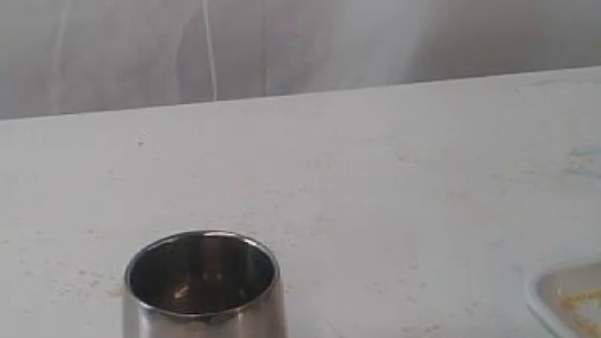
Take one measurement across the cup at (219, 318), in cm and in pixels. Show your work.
Real size ~ 6.8 cm
Edges: (123, 328), (283, 313)
Size in the image = sqrt((283 - 123)**2 + (328 - 313)**2) = 161 px
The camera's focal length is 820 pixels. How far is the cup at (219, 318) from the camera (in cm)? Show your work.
Depth = focal length * real size / size in the image = 820 * 6.8 / 161 = 34.6 cm
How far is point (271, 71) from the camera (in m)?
0.78
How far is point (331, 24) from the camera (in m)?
0.76
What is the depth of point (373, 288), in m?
0.47
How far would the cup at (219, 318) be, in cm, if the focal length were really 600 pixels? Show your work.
Depth = focal length * real size / size in the image = 600 * 6.8 / 161 = 25.3 cm
